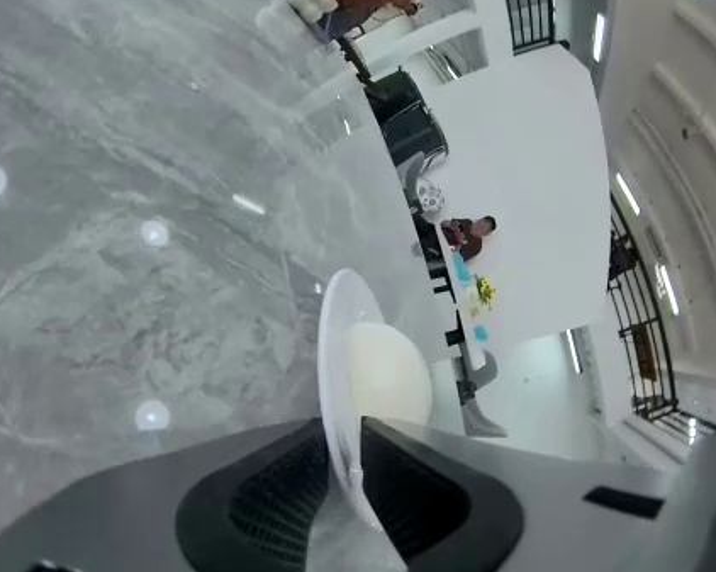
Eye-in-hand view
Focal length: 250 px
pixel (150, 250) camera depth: 75 millimetres.
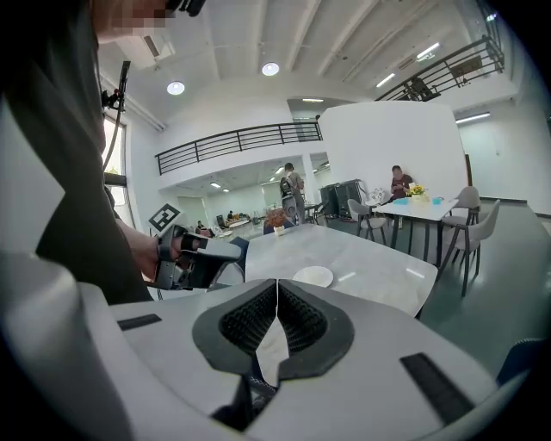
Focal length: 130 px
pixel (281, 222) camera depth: 1089 millimetres.
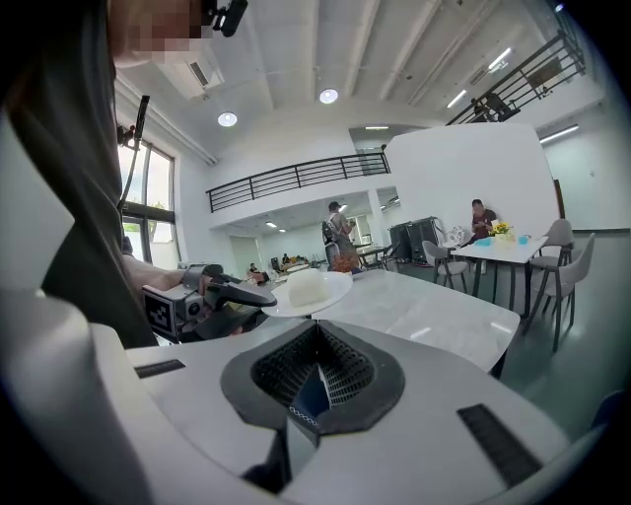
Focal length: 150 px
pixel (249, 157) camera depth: 4193 millimetres.
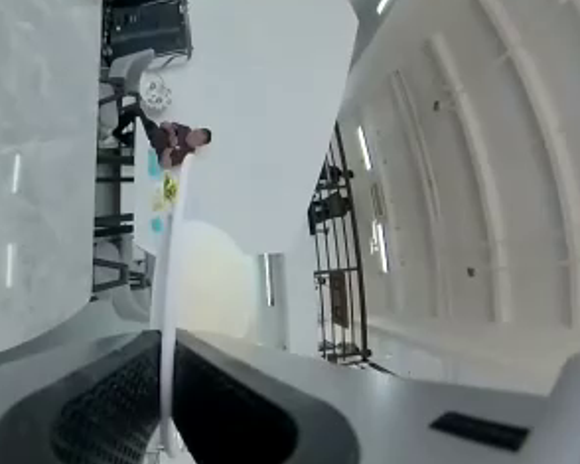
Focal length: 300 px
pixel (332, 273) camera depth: 5254 millimetres.
